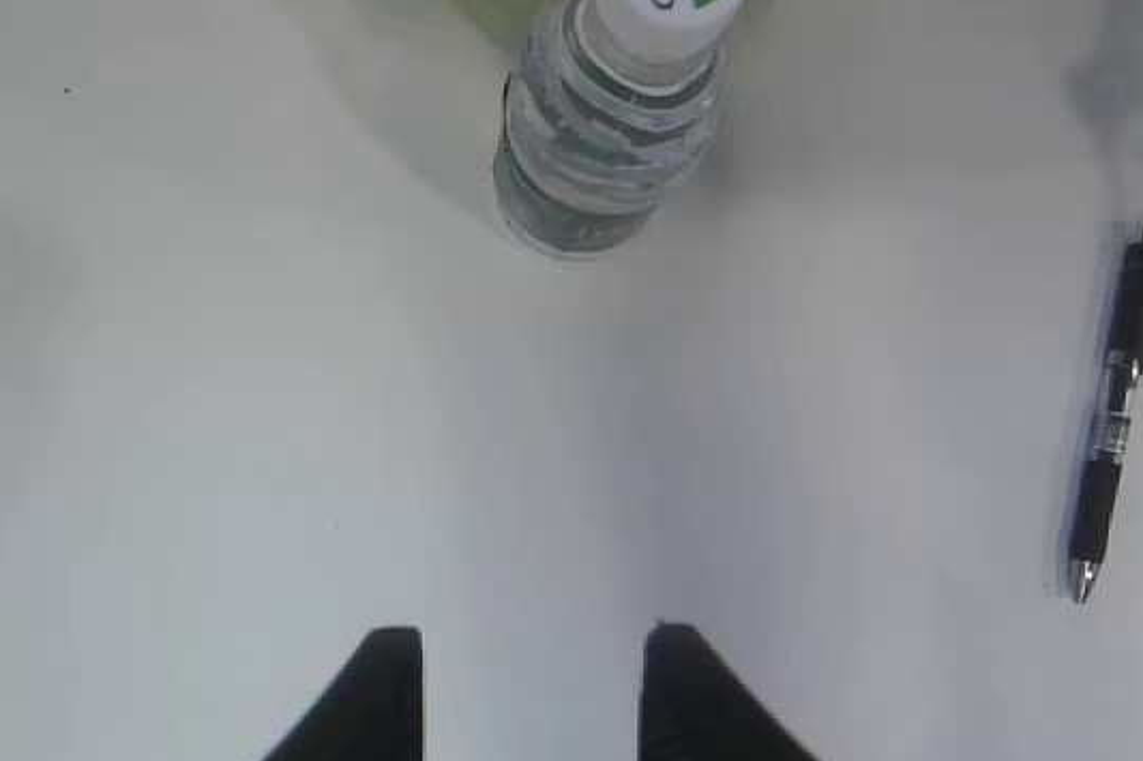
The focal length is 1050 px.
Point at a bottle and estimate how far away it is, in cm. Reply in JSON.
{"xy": [618, 86], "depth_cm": 25.5}
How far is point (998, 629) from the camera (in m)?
0.402
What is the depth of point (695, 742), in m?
0.091
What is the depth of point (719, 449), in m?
0.398
